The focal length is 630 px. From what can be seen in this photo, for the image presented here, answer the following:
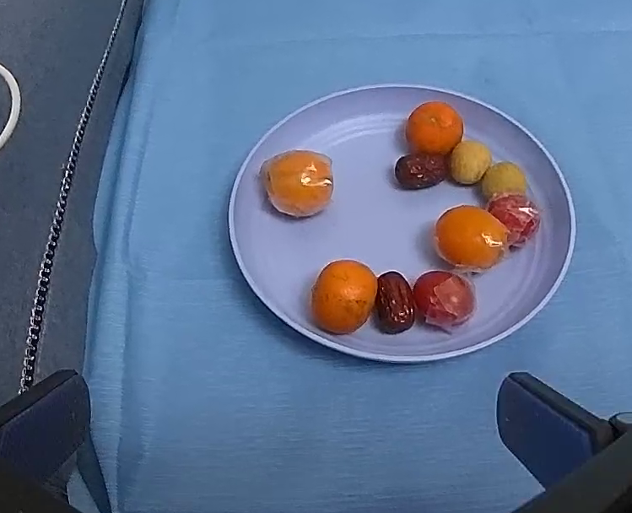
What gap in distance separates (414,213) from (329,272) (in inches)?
3.27

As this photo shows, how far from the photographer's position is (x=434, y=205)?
378 mm

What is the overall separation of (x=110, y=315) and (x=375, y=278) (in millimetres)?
147

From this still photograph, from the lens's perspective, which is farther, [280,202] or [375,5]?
[375,5]

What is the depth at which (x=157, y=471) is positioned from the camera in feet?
0.975

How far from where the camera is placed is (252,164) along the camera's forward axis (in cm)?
38.1

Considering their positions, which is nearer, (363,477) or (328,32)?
(363,477)

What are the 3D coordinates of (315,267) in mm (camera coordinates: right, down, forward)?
(-1, 6, 359)

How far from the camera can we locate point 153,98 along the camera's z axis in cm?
44.7

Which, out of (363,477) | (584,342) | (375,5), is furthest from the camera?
(375,5)

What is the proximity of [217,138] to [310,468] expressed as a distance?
23.3 cm

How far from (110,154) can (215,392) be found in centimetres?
19.6

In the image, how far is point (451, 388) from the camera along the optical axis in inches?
12.46

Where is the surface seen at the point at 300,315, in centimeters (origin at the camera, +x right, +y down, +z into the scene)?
(-0.8, 3.2, 33.7)

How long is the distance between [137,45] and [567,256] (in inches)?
14.73

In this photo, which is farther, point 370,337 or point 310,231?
point 310,231

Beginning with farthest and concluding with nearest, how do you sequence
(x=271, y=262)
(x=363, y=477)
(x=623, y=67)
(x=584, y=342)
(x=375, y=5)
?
(x=375, y=5) > (x=623, y=67) > (x=271, y=262) > (x=584, y=342) > (x=363, y=477)

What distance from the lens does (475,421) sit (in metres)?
0.305

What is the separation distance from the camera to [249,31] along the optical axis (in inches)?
19.54

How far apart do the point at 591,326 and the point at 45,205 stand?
0.315m

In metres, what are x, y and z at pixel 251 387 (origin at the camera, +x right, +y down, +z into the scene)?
(-0.033, 0.069, 0.322)

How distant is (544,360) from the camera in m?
0.320

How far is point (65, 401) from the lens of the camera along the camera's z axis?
127 millimetres
